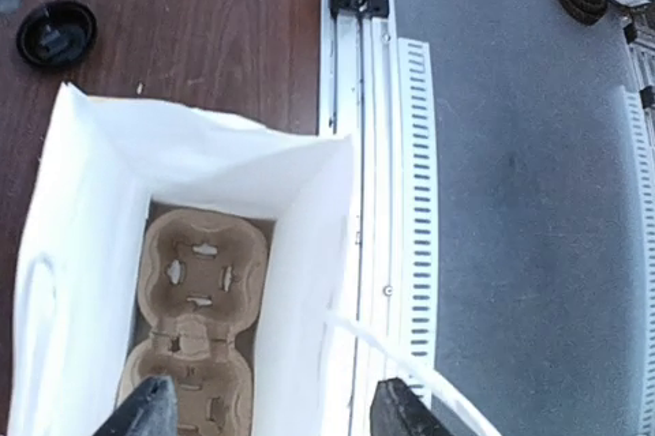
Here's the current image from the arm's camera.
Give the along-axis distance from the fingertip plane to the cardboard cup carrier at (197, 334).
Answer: 20.2 centimetres
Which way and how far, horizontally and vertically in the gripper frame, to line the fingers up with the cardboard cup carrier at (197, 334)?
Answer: 6.1 centimetres to the left and 18.6 centimetres down
